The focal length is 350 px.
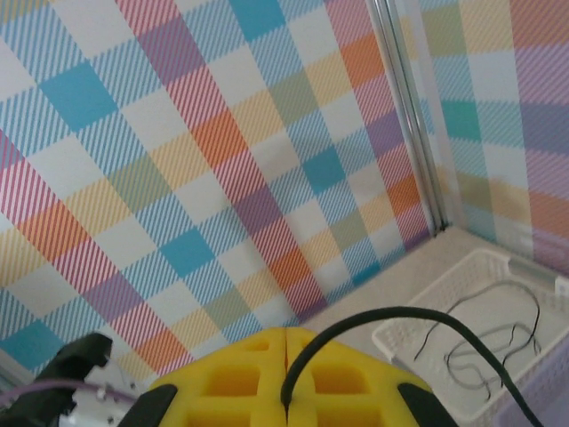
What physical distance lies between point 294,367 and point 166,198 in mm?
663

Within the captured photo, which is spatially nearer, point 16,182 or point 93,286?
point 16,182

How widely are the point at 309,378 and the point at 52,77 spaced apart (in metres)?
0.674

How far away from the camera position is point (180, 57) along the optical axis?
61.7 centimetres

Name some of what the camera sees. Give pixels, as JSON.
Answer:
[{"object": "black cable", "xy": [391, 313]}]

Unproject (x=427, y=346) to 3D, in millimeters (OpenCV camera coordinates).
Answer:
(277, 249, 655)

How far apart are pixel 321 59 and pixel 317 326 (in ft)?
1.923

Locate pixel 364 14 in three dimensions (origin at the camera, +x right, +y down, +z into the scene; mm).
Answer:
(173, -409, 709)

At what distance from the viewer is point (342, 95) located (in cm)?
74.9

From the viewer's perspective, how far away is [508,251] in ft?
2.555

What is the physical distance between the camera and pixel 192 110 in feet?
2.143

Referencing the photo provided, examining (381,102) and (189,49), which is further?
(381,102)

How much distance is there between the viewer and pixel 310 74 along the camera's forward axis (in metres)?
0.709

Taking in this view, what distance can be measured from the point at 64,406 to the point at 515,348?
2.149 ft

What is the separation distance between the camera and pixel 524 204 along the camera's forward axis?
67.8 cm

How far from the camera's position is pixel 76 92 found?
58.1 cm

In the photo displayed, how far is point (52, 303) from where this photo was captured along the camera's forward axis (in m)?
0.675

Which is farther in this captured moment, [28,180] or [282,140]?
[282,140]
